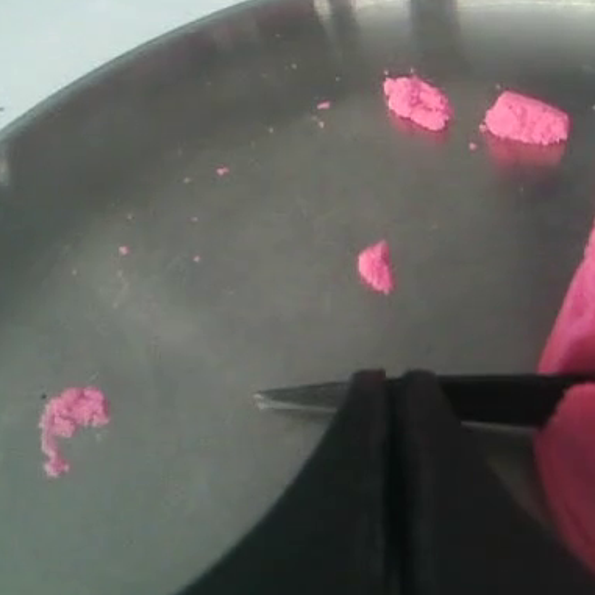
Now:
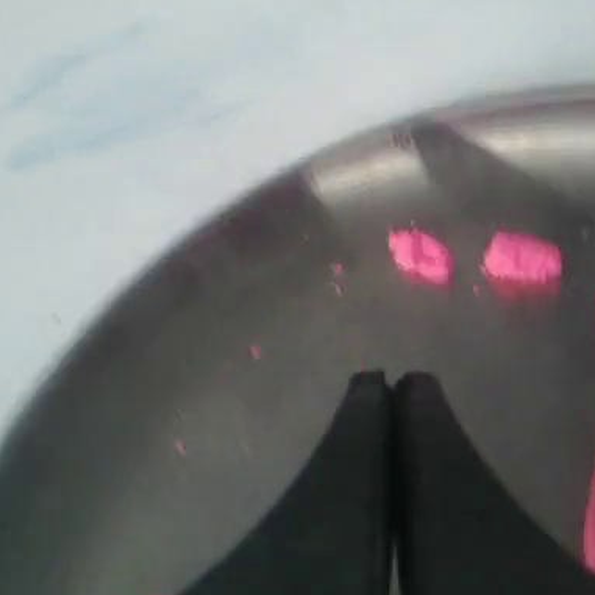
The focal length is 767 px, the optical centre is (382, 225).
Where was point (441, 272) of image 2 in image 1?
[436, 123]
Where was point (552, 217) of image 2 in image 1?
[563, 84]
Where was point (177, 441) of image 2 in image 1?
[122, 247]
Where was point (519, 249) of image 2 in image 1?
[526, 109]
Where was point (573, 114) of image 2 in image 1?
out of view
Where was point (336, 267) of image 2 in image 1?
[323, 101]
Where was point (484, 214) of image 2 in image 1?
[491, 71]
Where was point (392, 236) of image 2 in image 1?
[388, 80]
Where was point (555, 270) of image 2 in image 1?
[560, 135]
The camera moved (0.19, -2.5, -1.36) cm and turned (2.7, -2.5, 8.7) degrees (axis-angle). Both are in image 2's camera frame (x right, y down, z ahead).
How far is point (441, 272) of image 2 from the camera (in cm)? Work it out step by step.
Same point in image 1: (436, 123)
Lens distortion: small
With the camera's turn undone = (436, 123) rotated by (-2.7, 2.5, -8.7) degrees = (456, 150)
Shift in y = 150 − 272 = -122 px
Pixels from centre = 150 − 225 = -75 px
Depth = (focal length × move down − pixels from centre × move ahead) / shift = (767 × (-2.5) − (-75) × (-1.36)) / (-122) = (-1917.5 − 102) / (-122) = -2019.5 / (-122) = 16.6 cm
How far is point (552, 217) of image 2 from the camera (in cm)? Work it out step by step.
Same point in image 1: (563, 84)
Lens distortion: small
With the camera's turn undone = (563, 84) rotated by (-2.7, 2.5, -8.7) degrees = (576, 91)
Shift in y = 91 − 217 = -126 px
Pixels from centre = 91 − 225 = -134 px
Depth = (focal length × move down − pixels from centre × move ahead) / shift = (767 × (-2.5) − (-134) × (-1.36)) / (-126) = (-1917.5 − 182.24) / (-126) = -2099.74 / (-126) = 16.7 cm
